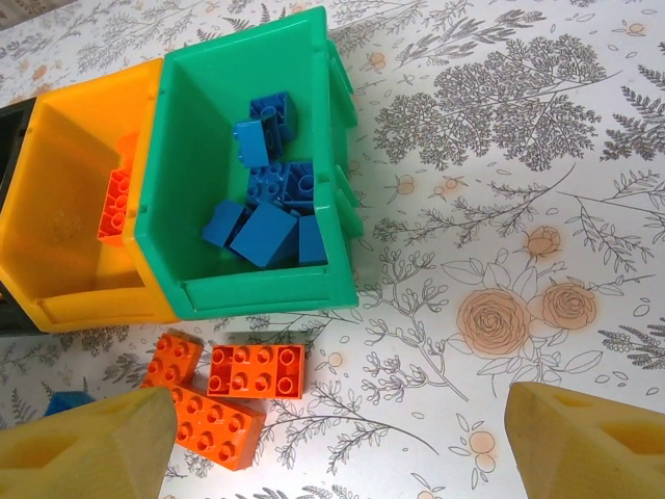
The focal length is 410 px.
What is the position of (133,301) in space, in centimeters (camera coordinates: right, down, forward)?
(-13.4, 3.5, 26.8)

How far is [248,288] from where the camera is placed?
0.243 m

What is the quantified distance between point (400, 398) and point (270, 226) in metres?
0.132

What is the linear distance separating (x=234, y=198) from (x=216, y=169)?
25 mm

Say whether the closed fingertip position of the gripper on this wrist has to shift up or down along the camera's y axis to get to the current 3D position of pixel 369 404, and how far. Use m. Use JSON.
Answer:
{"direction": "down", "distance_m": 0.057}

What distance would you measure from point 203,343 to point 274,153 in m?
0.146

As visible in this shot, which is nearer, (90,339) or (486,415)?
(486,415)

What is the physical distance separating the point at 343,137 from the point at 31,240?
0.236 meters

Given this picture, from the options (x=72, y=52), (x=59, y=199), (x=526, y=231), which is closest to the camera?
(x=526, y=231)

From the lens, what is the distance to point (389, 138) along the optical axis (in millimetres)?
296

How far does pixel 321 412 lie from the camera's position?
0.247 meters

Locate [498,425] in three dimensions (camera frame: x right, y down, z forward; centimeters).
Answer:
(8.7, 9.4, 21.6)

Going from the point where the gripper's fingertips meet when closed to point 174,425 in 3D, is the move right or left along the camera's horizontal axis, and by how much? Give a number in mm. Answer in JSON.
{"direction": "left", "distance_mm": 39}

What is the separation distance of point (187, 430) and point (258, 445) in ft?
0.145

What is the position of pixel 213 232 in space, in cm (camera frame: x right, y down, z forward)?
(-8.2, -1.1, 27.2)

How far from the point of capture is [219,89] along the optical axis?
30.2 centimetres

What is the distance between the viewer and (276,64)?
11.11 inches

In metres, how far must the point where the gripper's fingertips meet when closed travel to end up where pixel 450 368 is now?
0.157

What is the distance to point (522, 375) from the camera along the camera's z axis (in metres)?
0.220

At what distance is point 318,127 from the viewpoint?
8.68 inches

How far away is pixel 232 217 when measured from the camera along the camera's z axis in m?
0.272

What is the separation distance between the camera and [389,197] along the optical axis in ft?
0.921

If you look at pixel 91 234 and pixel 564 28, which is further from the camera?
pixel 91 234

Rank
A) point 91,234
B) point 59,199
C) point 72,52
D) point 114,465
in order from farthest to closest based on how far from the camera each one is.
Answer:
point 72,52
point 91,234
point 59,199
point 114,465

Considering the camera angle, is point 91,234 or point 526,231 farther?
point 91,234

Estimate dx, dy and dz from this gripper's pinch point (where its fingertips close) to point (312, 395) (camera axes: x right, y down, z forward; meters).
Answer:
(-0.016, 0.055, 0.159)

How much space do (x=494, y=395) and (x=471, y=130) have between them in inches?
6.76
